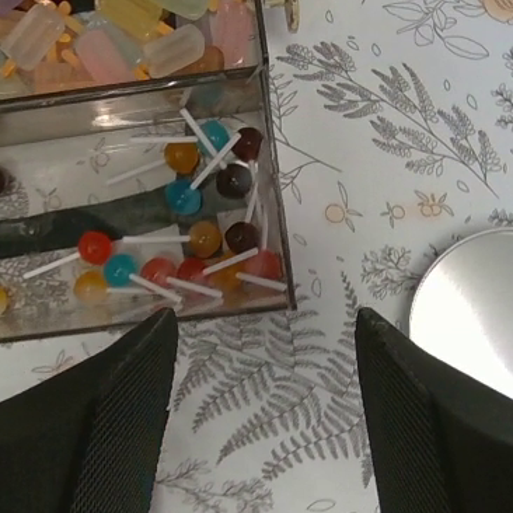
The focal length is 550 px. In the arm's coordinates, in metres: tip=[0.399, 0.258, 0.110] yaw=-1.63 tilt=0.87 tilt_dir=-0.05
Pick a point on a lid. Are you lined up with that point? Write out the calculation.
Lid: pixel (510, 307)
Spot straight below the gripper: (269, 294)
Offset right in the image: about 0.107 m
Offset up in the image: about -0.007 m
Image right, in the arm's axes = (cos(yaw), sin(yaw)) = (cos(-1.63), sin(-1.63)) = (-0.059, -0.998)
Image up, in the arm's axes = (-sin(yaw), cos(yaw)) = (0.998, -0.059)
Move = offset right * image right + offset up * image up = 0.107 * (-0.059, -0.998) + (-0.007) * (0.998, -0.059) = (-0.013, -0.106) m
Goal = tip + move = (0.399, 0.258) + (-0.013, -0.106) = (0.386, 0.152) m
Distance to move = sqrt((-0.013)^2 + (-0.106)^2) = 0.107 m
Lined up (within 0.02 m)? 0.107 >= 0.02, so no
